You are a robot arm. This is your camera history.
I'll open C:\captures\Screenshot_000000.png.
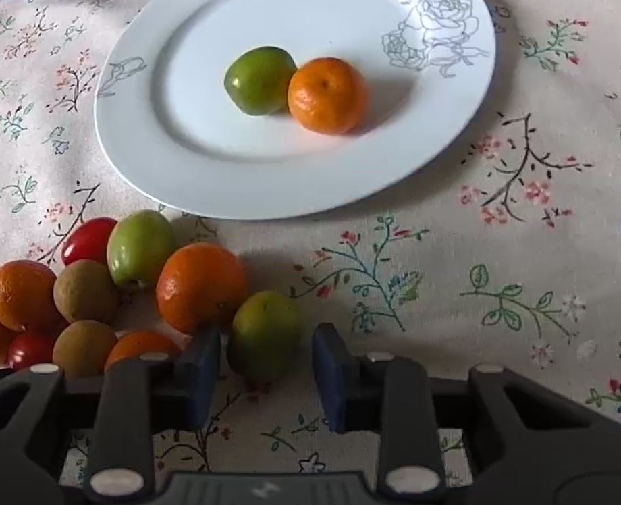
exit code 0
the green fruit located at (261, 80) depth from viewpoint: 20.3 cm
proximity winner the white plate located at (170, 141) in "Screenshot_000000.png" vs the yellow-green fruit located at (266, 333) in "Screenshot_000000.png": the yellow-green fruit
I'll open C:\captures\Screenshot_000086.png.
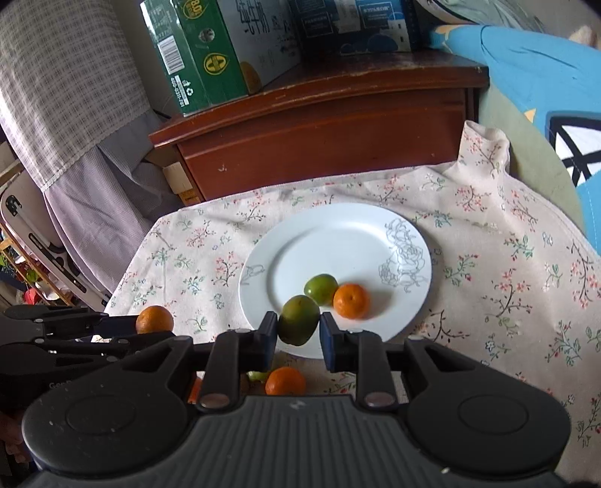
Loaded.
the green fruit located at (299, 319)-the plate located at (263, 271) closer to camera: the green fruit
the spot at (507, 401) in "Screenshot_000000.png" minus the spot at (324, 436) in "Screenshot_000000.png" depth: -7.8 cm
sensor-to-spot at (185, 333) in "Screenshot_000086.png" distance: 29.1 cm
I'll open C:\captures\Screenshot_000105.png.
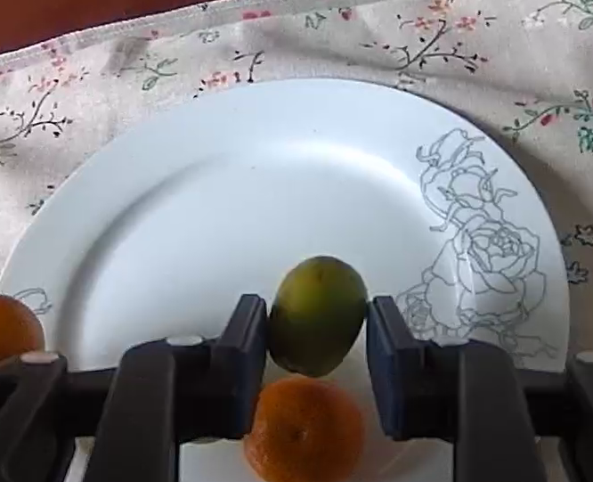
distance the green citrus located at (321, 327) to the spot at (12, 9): 27.7 cm
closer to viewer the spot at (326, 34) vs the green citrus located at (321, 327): the green citrus located at (321, 327)
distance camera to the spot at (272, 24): 31.1 cm
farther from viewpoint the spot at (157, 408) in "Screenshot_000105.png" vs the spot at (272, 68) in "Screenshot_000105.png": the spot at (272, 68) in "Screenshot_000105.png"
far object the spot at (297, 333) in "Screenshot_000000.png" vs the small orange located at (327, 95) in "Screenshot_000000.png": the small orange located at (327, 95) in "Screenshot_000000.png"
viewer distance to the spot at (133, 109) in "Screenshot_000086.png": 53.1 cm
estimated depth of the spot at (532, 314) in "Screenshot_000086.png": 19.0 cm
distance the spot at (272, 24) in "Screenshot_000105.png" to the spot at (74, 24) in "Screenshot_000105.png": 11.1 cm
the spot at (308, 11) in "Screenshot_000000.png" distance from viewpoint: 25.0 cm
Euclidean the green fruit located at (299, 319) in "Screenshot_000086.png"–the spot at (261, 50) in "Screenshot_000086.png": 38.6 cm
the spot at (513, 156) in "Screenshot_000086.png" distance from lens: 23.9 cm
